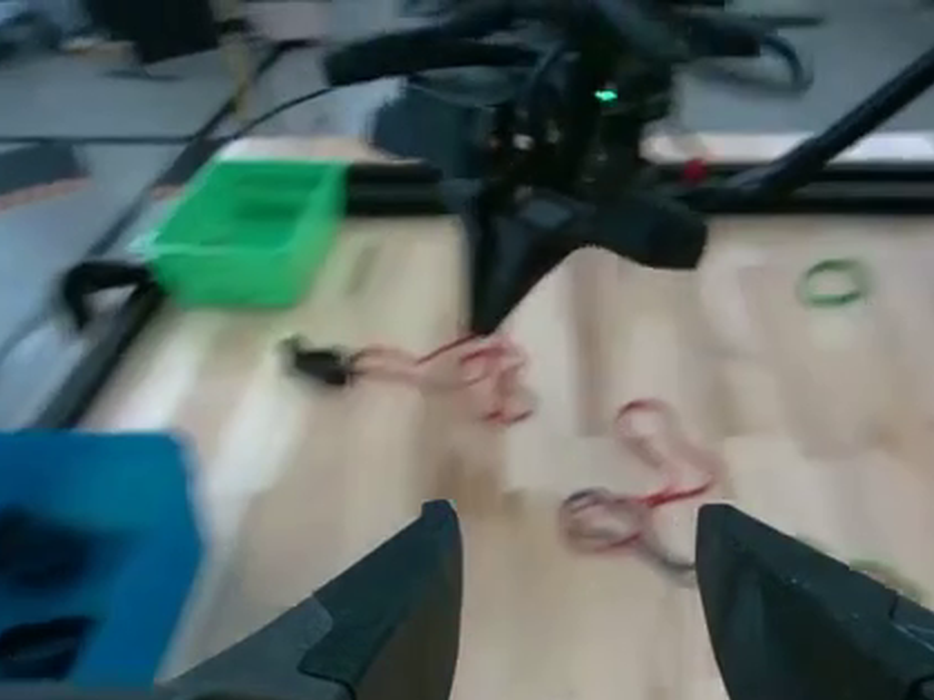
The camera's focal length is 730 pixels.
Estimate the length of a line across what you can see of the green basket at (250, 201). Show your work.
Actual span ≈ 13.5 cm
Edge pixels: (157, 230), (335, 235)
Apparent span = √((335 - 157)² + (235 - 230)²) = 178 px
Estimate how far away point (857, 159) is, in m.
0.681
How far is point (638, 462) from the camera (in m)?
0.428
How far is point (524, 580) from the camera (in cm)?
36.9
